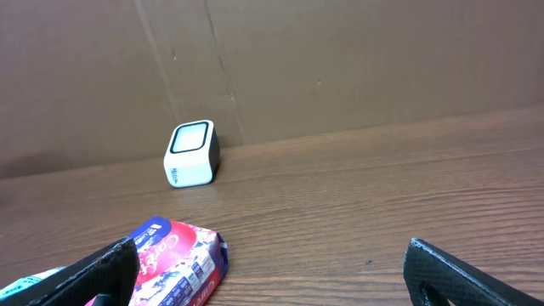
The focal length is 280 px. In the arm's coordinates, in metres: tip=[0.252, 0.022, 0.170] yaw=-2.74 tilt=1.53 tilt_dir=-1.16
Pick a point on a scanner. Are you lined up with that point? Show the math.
Scanner: at (191, 155)
Where the gripper would land if lowered straight down: below the image
Offset right in the image ≈ -0.175 m
Offset up in the image ≈ 0.381 m
Image right, in the arm's axes = (cos(yaw), sin(yaw)) = (cos(-2.74), sin(-2.74)) = (-0.920, -0.391)
Image up, in the arm's axes = (-sin(yaw), cos(yaw)) = (0.391, -0.920)
Move = offset right × image right + offset up × image up = -0.175 × (-0.920, -0.391) + 0.381 × (0.391, -0.920) = (0.310, -0.282) m
New position = tip + move = (0.252, 0.022) + (0.310, -0.282) = (0.562, -0.260) m
Length of the move = √(0.310² + (-0.282)²) = 0.419 m
Lined up (within 0.02 m)? 0.419 ≥ 0.02, so no
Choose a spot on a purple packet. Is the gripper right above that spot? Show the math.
Purple packet: at (174, 260)
Where the gripper would land if lowered straight down: below the image
Offset right in the image ≈ -0.125 m
Offset up in the image ≈ 0.129 m
Image right, in the arm's axes = (cos(yaw), sin(yaw)) = (cos(-2.74), sin(-2.74)) = (-0.920, -0.391)
Image up, in the arm's axes = (-sin(yaw), cos(yaw)) = (0.391, -0.920)
Move = offset right × image right + offset up × image up = -0.125 × (-0.920, -0.391) + 0.129 × (0.391, -0.920) = (0.165, -0.070) m
New position = tip + move = (0.252, 0.022) + (0.165, -0.070) = (0.417, -0.048) m
Length of the move = √(0.165² + (-0.070)²) = 0.179 m
Lined up (within 0.02 m)? 0.179 ≥ 0.02, so no
